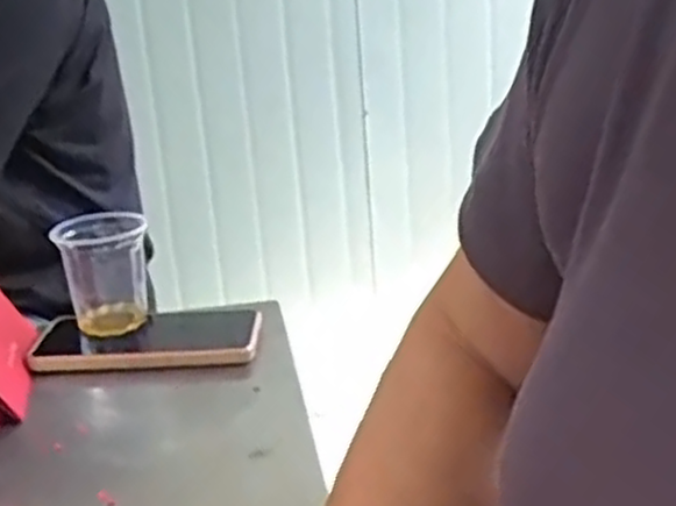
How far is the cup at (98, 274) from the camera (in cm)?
68.2
